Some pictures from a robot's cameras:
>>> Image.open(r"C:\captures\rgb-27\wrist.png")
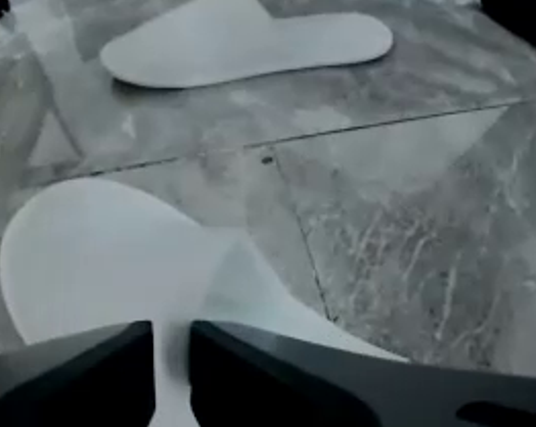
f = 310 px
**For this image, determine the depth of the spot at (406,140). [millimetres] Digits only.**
224

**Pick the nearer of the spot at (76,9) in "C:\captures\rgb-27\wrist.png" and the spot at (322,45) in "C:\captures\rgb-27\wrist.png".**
spot at (322,45) in "C:\captures\rgb-27\wrist.png"

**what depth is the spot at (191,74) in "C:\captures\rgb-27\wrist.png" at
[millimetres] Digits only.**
247

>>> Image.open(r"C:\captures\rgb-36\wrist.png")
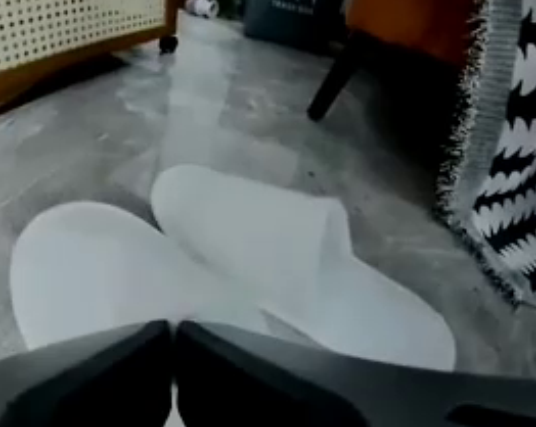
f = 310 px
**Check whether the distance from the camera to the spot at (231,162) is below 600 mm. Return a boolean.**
true

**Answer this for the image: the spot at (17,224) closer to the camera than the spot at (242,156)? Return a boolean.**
true

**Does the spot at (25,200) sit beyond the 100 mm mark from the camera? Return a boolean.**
true

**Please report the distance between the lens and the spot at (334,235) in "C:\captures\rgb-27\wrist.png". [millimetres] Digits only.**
183

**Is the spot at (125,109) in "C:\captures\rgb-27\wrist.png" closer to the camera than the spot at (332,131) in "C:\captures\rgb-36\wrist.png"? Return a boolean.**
true

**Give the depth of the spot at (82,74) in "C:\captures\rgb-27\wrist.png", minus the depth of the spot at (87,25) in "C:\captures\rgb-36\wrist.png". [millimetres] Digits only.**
-67

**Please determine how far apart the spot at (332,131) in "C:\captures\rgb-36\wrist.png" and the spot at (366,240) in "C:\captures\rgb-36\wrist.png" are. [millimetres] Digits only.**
203

